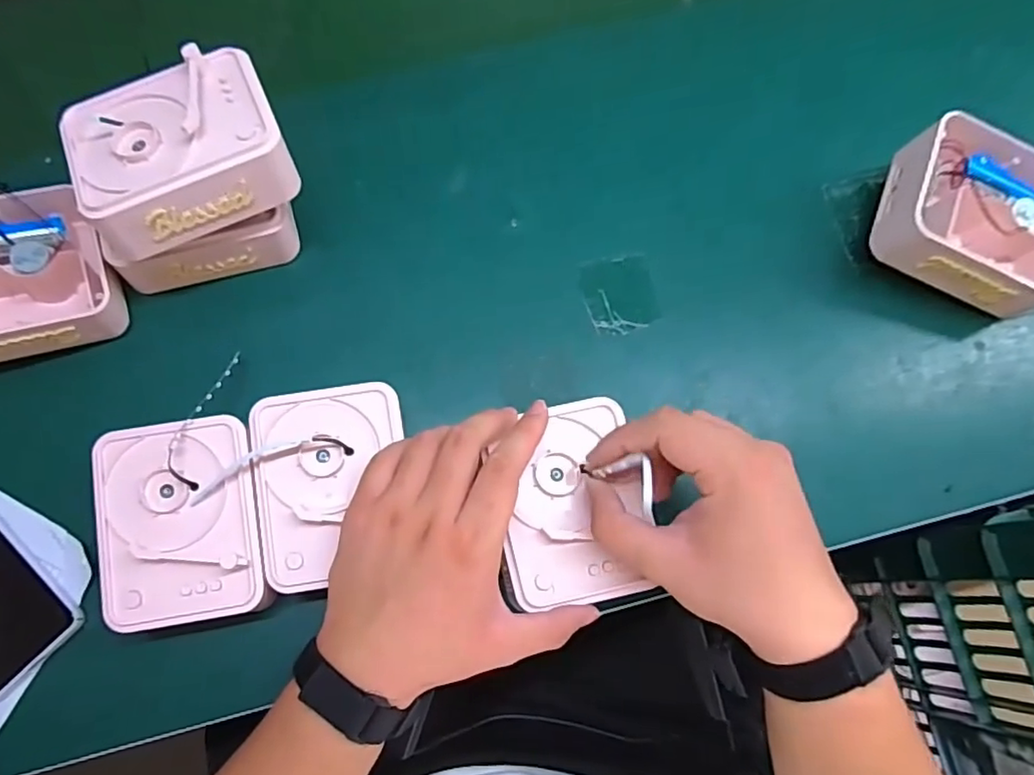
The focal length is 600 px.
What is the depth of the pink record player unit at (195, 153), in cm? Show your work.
Edges: (76, 205), (277, 120)
Real span ≈ 13.6 cm
Apparent span = √((277 - 76)² + (205 - 120)²) = 218 px
Depth = focal length · real span / apparent span = 600 · 13.6 / 218 = 37.4 cm
